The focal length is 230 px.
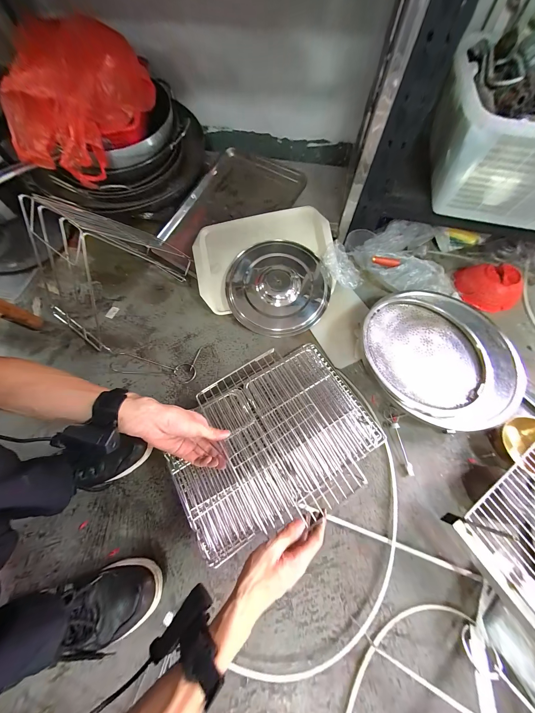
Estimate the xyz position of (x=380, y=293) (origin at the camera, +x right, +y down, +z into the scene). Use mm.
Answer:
(360, -201, 719)

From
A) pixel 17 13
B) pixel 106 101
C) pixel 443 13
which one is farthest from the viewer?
pixel 17 13

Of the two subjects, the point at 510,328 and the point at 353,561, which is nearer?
the point at 353,561

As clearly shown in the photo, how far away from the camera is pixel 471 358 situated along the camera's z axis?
578mm

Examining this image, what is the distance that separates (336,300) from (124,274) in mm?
709

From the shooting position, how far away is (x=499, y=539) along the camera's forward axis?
430 millimetres

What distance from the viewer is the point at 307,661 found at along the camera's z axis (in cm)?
38.3

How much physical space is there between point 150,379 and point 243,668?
571mm

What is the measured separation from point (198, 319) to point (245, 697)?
75.2cm

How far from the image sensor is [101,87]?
53.6 cm

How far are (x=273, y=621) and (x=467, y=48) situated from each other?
1453mm

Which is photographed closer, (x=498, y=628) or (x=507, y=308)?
(x=498, y=628)

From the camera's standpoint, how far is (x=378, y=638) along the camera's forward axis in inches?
15.34

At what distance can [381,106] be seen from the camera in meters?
0.457

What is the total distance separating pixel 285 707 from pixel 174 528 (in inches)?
12.55

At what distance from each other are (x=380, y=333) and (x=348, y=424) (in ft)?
0.925

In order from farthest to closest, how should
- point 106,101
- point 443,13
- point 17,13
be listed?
point 17,13 > point 106,101 > point 443,13

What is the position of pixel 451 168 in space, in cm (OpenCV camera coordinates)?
(41.9, -42.9, 51.3)

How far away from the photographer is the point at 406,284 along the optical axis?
71.0cm

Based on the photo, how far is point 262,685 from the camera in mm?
374

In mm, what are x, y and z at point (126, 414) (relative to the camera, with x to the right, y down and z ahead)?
(-217, 90, 345)

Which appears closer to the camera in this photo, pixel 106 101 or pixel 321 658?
pixel 321 658

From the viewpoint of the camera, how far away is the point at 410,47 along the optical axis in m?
0.396
